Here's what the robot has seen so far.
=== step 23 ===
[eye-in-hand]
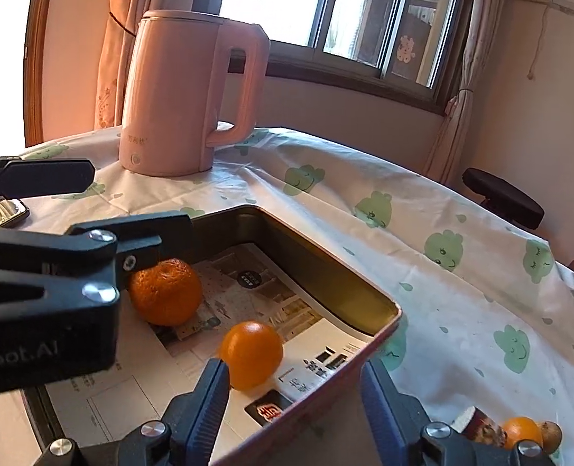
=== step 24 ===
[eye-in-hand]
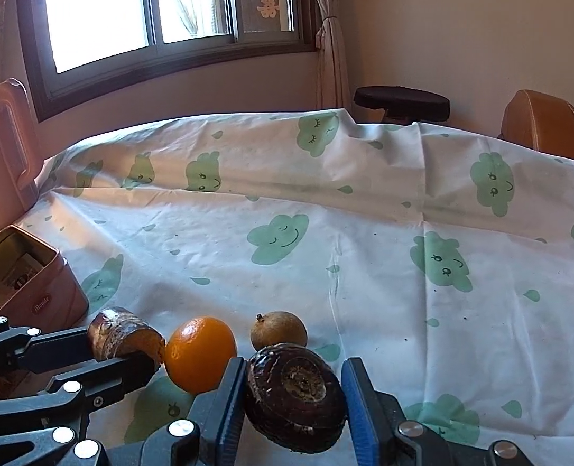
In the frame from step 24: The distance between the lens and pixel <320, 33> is 194 cm.
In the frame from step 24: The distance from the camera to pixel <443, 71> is 186 cm.
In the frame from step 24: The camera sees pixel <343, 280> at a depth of 20 cm.
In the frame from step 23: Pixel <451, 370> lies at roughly 20 cm from the camera.
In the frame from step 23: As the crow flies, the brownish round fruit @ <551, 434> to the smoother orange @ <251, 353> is 21 cm.
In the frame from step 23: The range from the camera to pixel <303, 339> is 21 cm.
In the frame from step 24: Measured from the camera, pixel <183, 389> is 13 cm away.
